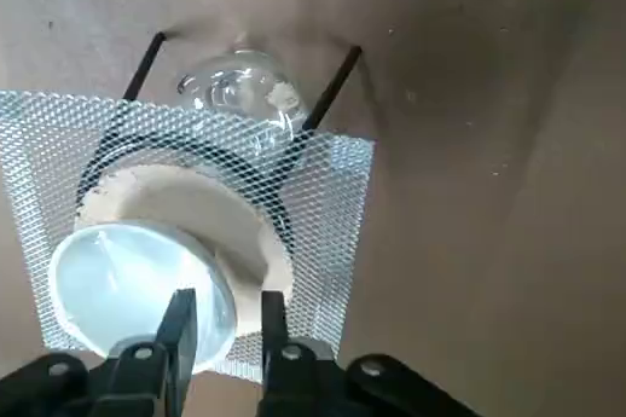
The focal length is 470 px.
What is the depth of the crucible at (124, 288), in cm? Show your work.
Real span ≈ 6.4 cm
Edge pixels: (49, 282), (232, 298)
Apparent span = √((232 - 49)² + (298 - 282)²) = 184 px
Distance = focal length · real span / apparent span = 470 · 6.4 / 184 = 16.3 cm
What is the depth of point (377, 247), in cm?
31.3
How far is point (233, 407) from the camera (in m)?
0.442
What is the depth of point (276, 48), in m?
0.258
